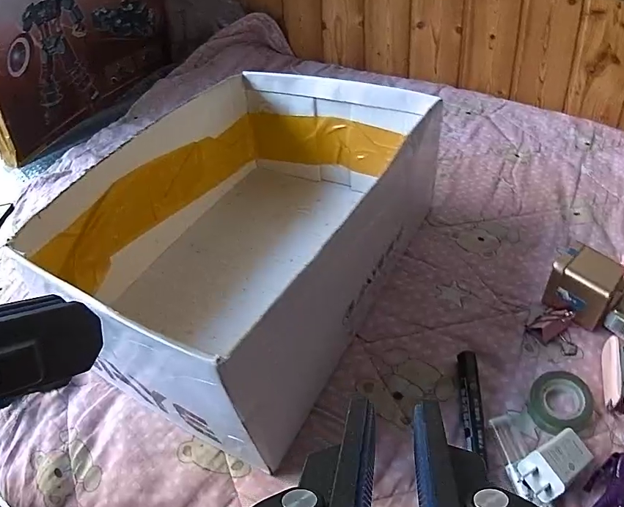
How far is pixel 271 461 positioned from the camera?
254 mm

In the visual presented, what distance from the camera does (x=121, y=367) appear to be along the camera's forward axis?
0.896ft

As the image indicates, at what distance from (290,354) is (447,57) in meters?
0.63

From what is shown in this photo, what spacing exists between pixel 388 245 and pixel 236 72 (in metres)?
0.61

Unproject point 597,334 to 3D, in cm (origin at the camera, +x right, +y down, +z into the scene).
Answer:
(22.7, 6.2, 30.6)

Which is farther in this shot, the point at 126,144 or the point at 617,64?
the point at 617,64

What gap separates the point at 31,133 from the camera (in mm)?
697

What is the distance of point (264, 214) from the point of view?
1.524 feet

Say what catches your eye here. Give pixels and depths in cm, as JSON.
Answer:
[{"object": "green tape roll", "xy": [562, 400], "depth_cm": 26.7}, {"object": "black marker", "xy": [473, 400], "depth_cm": 27.0}, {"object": "gold small box", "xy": [586, 283], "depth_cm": 29.4}, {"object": "white charger", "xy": [553, 463], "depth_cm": 21.0}]

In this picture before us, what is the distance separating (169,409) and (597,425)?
29.4 centimetres

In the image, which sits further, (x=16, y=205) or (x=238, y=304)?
(x=16, y=205)

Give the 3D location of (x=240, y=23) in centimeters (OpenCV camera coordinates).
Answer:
(-15.7, -45.3, 80.8)

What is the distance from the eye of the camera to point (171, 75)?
78.7cm

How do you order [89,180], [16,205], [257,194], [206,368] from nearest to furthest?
1. [206,368]
2. [89,180]
3. [257,194]
4. [16,205]

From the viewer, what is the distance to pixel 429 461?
0.09 m

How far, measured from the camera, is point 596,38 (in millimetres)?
509

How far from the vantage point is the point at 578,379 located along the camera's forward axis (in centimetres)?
27.1

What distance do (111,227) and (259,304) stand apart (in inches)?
5.89
